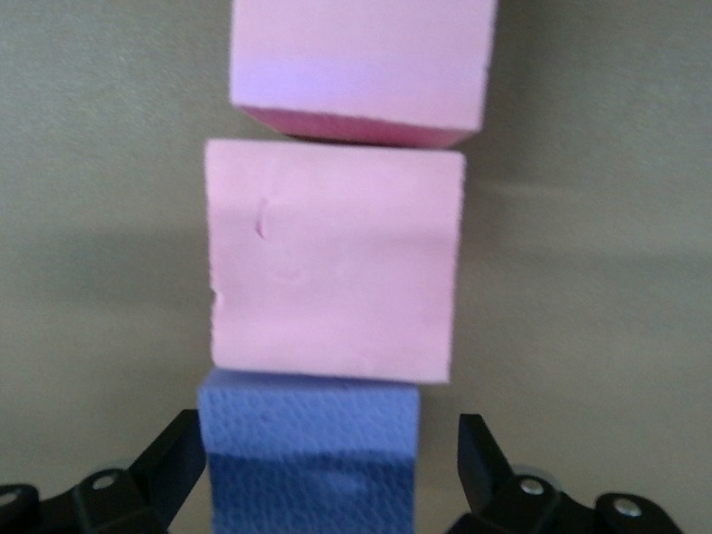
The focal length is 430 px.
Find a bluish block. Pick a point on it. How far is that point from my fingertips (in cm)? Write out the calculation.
Where the fingertips would meet: pixel (332, 434), depth ≈ 16.4 cm
Bluish block: pixel (310, 450), depth ≈ 11.5 cm
Ahead = object depth − fingertip depth = 11.5 − 16.4 = -4.9 cm
Right of the fingertips ≈ -0.3 cm
Down from the fingertips ≈ -1.5 cm
Total distance = √(ahead² + right² + down²) = √((-4.9)² + (-0.3)² + (-1.5)²) = 5.1 cm
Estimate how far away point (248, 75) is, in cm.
9.7
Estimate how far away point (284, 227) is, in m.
0.10
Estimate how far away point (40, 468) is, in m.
0.19
